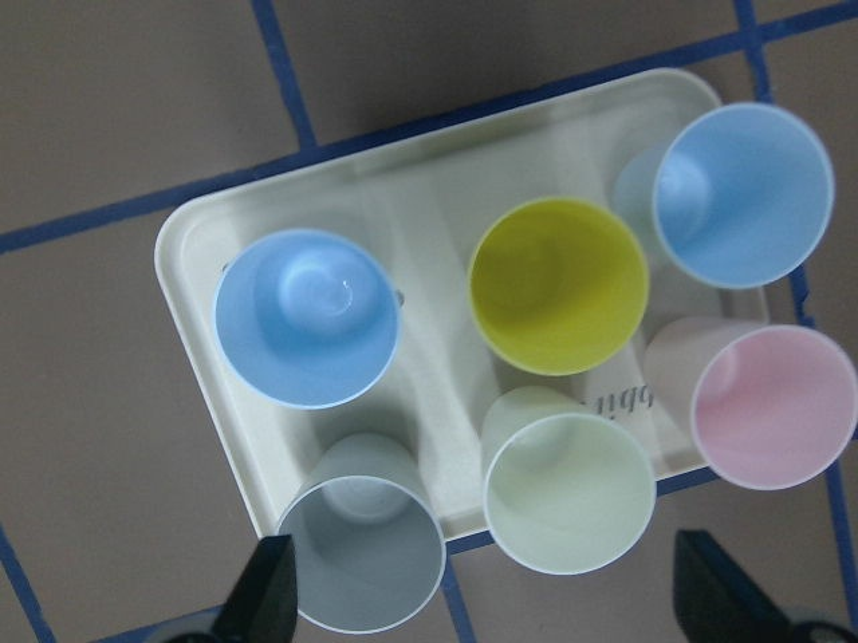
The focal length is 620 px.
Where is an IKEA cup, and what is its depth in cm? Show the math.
Pixel: (764, 395)
Edge pixels: (741, 485), (757, 323)
Apparent size = √((757 − 741)² + (485 − 323)²) = 163 px
True size ≈ 7.0 cm
Depth = focal length × true size / apparent size = 620 × 7.0 / 163 = 26.6 cm
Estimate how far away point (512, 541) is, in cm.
27.3
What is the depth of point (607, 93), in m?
0.305
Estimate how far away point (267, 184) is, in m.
0.302
